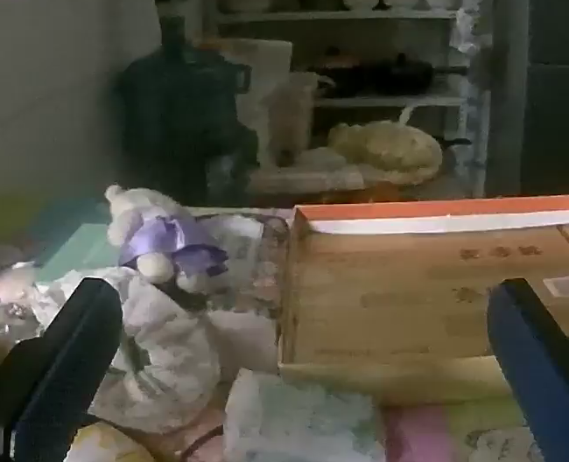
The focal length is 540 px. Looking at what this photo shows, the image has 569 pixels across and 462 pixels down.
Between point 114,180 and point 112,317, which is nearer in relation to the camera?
point 112,317

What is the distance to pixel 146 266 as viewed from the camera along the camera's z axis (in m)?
0.280

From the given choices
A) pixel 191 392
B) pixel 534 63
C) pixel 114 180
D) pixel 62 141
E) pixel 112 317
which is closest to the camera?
pixel 112 317

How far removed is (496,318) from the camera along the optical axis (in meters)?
0.110

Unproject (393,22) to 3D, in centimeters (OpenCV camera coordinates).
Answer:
(46.8, -88.5, 214.4)

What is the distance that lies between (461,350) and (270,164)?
1.200m

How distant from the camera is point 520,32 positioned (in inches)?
70.69

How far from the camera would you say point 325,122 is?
6.982 feet

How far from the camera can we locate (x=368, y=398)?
0.906 ft

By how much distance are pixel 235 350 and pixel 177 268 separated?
0.063 metres

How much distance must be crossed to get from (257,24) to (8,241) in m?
1.807

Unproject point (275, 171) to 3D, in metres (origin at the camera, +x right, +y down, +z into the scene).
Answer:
(-0.020, -0.128, 1.164)

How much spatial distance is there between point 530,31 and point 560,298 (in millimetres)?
1682

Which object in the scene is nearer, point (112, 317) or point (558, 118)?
point (112, 317)

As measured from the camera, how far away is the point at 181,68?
3.471 feet

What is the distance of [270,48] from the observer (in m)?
1.386

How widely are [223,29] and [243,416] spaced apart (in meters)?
1.969

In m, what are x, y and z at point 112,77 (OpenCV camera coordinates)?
(-0.371, -0.317, 1.073)

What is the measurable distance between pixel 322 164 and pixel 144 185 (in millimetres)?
468

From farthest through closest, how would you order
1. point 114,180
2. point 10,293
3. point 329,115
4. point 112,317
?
point 329,115 → point 114,180 → point 10,293 → point 112,317

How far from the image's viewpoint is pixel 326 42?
2.181m

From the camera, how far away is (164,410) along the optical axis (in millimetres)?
267

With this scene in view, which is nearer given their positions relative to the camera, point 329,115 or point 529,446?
point 529,446
